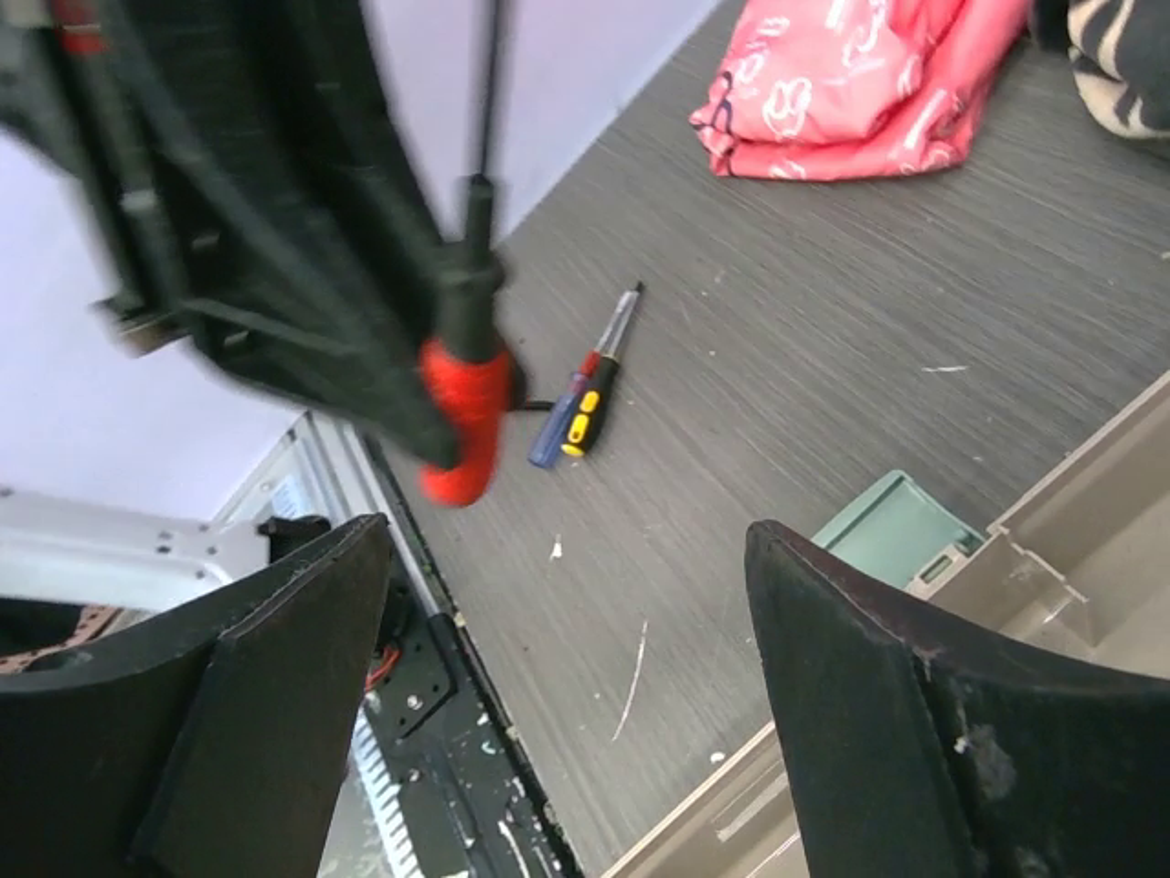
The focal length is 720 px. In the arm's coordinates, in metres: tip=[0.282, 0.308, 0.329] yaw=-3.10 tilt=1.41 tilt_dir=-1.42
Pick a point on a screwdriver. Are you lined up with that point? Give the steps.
Screwdriver: at (587, 421)
Where the gripper would land if lowered vertically: (882, 720)
Offset right in the picture ≈ -0.167 m
Offset up in the picture ≈ 0.225 m
Picture right, in the arm's axes = (cos(yaw), sin(yaw)) = (cos(-3.10), sin(-3.10)) = (-0.999, -0.042)
Picture up, in the arm's axes = (-sin(yaw), cos(yaw)) = (0.042, -0.999)
Move = offset right × picture right + offset up × picture up = -0.167 × (-0.999, -0.042) + 0.225 × (0.042, -0.999) = (0.176, -0.218) m
Target = tip + move = (0.282, 0.308) + (0.176, -0.218) = (0.458, 0.090) m
Length of the move = √(0.176² + (-0.218)²) = 0.280 m
Lined up (within 0.02 m)? 0.280 ≥ 0.02, so no
